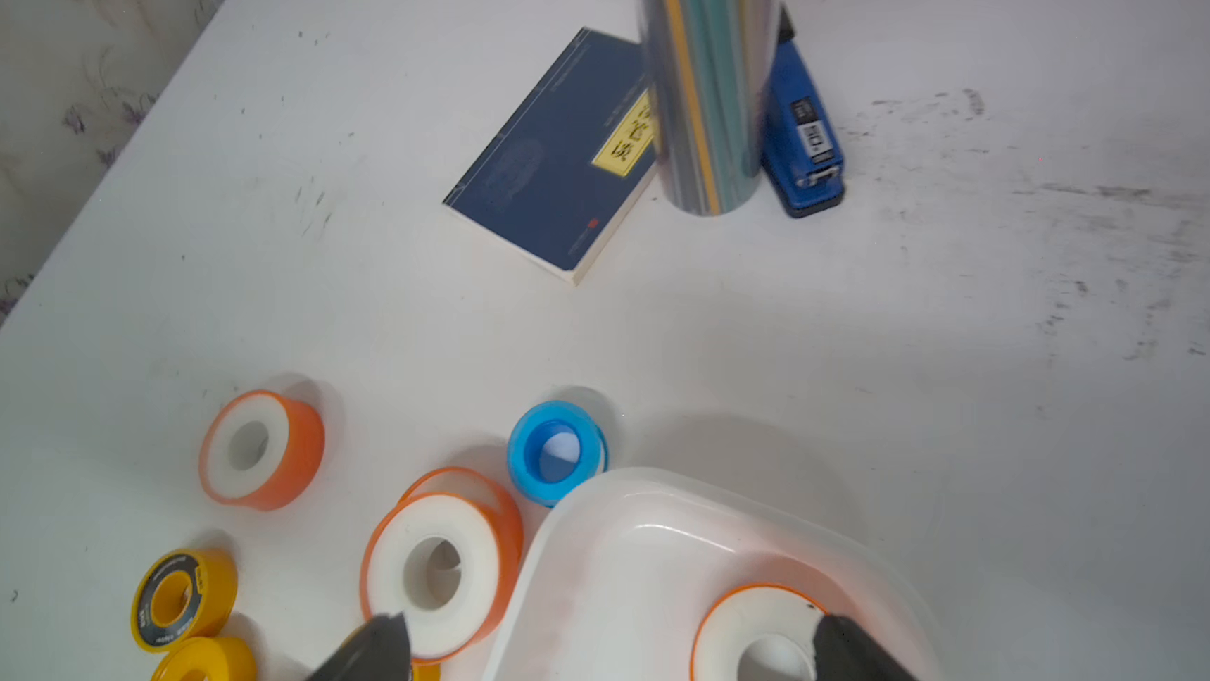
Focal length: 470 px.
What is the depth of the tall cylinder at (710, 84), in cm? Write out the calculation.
Real size ≈ 6.1 cm
Endpoints: (650, 84), (769, 84)
Apparent size = 769 - 650 = 119 px
Depth = focal length × real size / apparent size = 470 × 6.1 / 119 = 24.1 cm
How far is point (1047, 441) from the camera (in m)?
0.23
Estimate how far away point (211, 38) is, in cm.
52.3
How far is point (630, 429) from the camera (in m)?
0.28
